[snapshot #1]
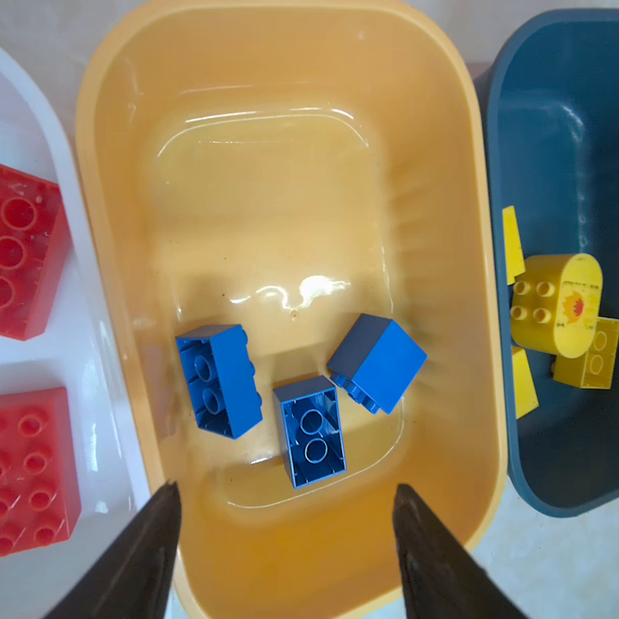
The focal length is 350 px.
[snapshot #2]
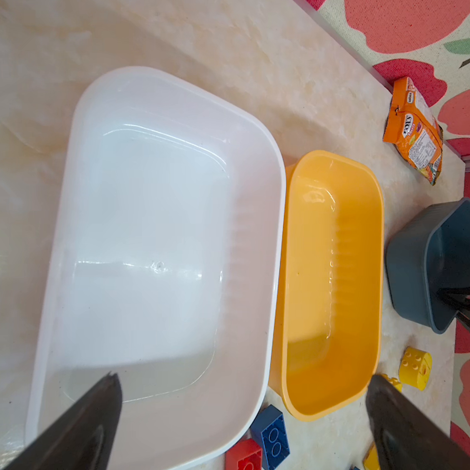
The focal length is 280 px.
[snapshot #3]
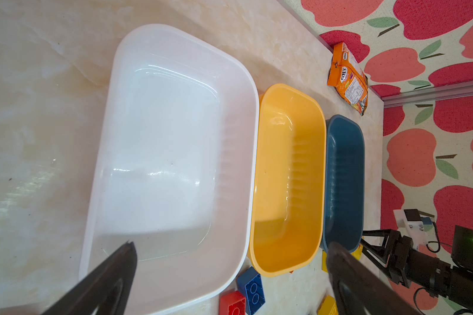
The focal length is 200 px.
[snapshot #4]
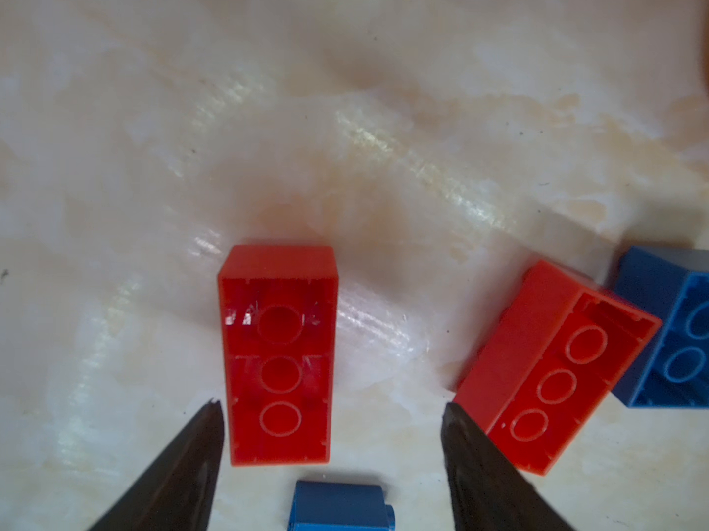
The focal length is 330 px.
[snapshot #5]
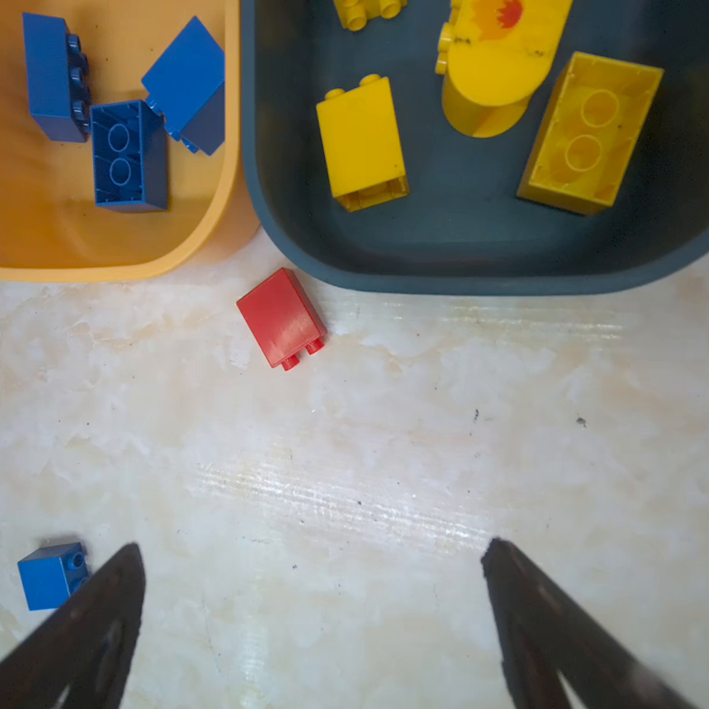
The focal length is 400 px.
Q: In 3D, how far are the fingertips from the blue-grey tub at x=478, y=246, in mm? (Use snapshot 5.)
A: About 151 millimeters.
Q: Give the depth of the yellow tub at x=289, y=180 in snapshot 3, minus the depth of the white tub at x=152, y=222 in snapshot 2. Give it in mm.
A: 139 millimeters.
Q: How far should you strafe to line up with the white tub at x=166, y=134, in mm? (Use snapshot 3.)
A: Left by 77 millimeters.
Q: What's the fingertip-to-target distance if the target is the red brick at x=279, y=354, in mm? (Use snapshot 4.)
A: About 22 millimeters.
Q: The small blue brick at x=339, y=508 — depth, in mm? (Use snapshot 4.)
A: About 137 millimeters.
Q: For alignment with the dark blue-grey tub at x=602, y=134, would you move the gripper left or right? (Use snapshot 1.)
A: Right.
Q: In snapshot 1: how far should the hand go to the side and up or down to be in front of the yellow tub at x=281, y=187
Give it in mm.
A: Left by 1 millimeter, then up by 54 millimeters.
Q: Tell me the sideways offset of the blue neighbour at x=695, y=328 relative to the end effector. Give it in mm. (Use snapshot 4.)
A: Right by 118 millimeters.
